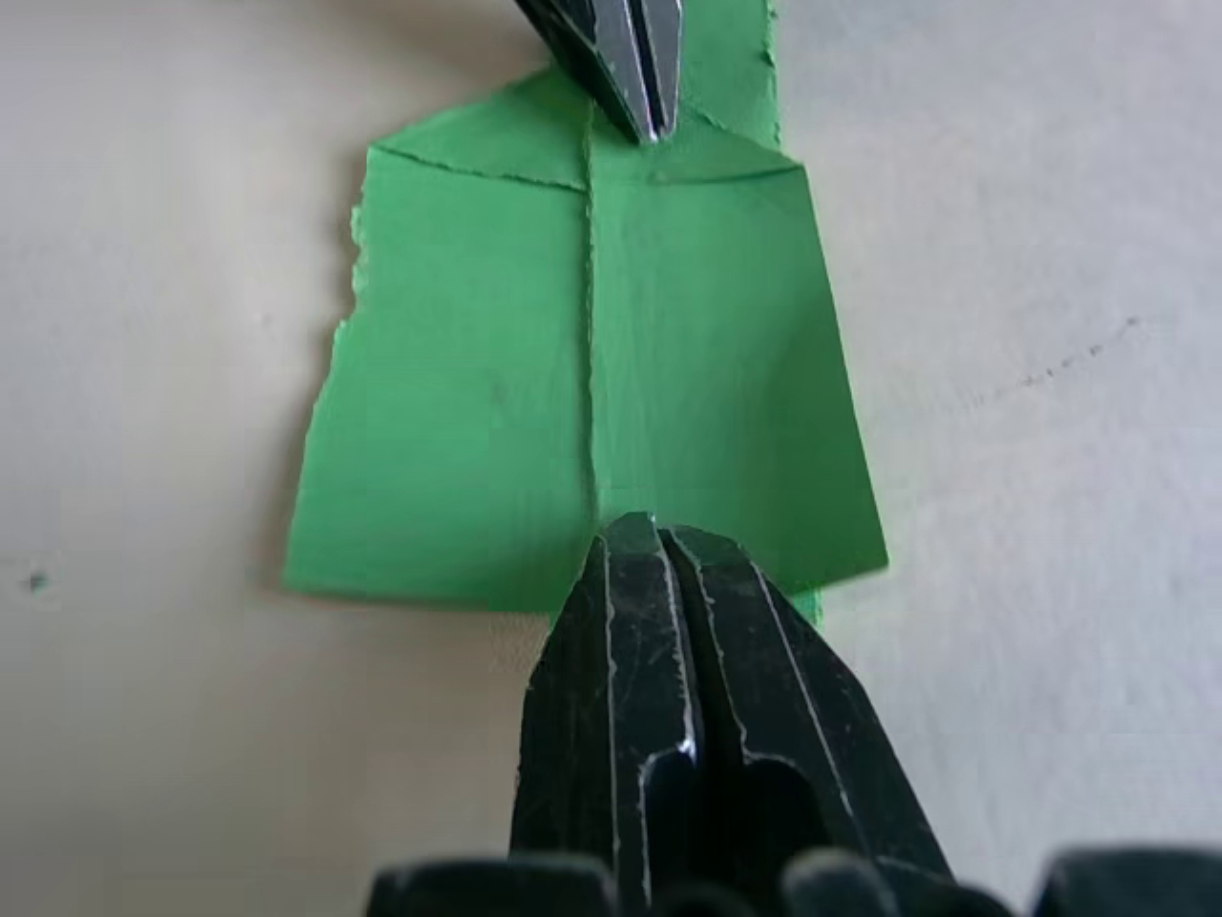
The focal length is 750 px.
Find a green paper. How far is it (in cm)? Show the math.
Location: (587, 335)
Edge pixels: (327, 385), (826, 280)
Size in pixels = √((826 − 327)² + (385 − 280)²) = 510 px
Actual size ≈ 8.4 cm
Depth = focal length × actual size / size in pixels = 750 × 8.4 / 510 = 12.4 cm
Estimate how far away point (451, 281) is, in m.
0.121
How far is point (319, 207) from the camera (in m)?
0.128
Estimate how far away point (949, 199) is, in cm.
13.4
